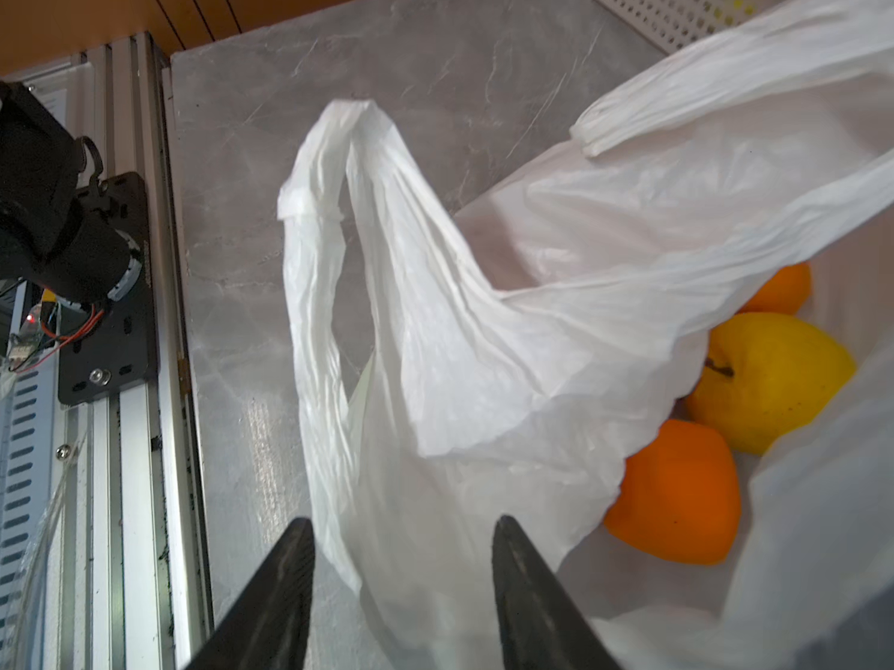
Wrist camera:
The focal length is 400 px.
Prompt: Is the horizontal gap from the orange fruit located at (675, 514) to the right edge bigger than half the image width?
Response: no

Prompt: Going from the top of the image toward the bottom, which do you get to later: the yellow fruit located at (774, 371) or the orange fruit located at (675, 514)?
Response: the orange fruit

